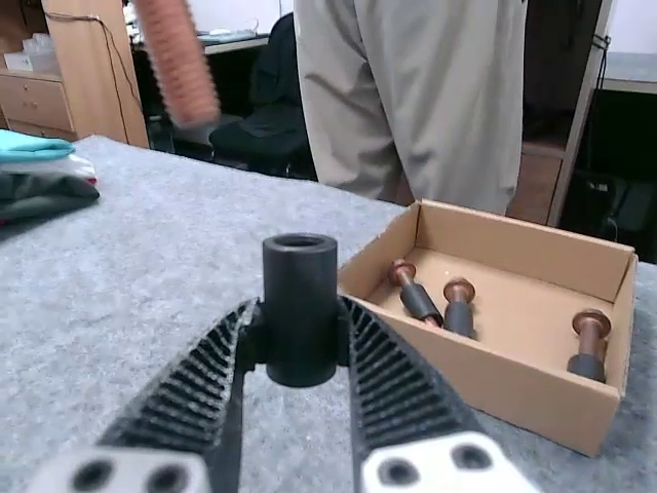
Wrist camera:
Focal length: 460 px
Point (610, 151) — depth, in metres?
1.199 m.
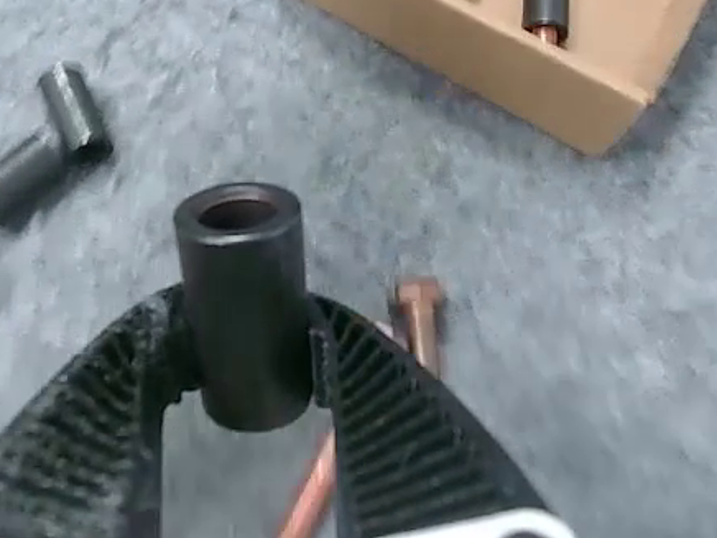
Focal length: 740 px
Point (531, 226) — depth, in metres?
0.276 m.
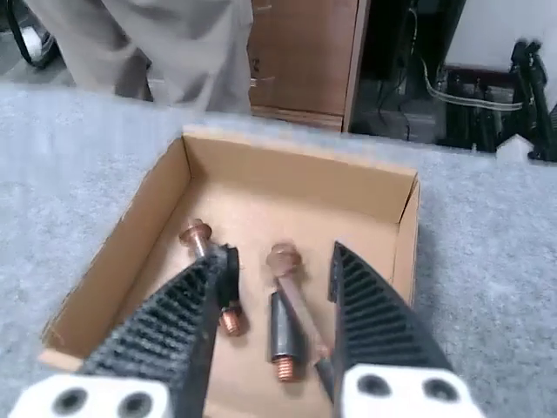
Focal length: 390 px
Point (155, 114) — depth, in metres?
0.328 m.
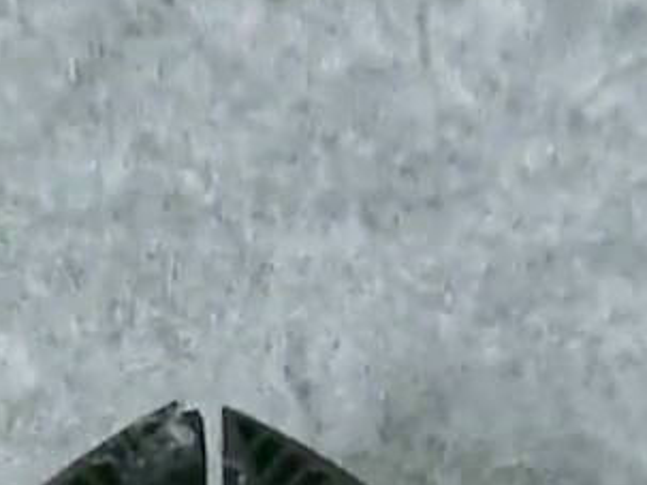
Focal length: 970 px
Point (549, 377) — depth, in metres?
0.166 m.
